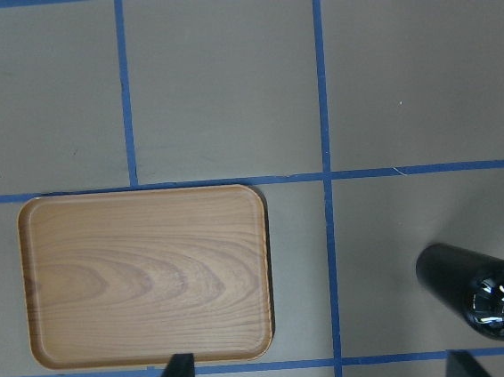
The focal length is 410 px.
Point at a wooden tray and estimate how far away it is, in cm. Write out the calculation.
Location: (139, 277)
Endpoints: (25, 284), (267, 270)
Apparent size = √((267 − 25)² + (284 − 270)²) = 242 px
True size ≈ 31.1 cm
Distance from the camera = focal length × true size ÷ apparent size = 410 × 31.1 ÷ 242 = 52.7 cm
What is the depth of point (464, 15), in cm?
50.4
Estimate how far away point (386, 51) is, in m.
0.508
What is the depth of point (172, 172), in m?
0.521
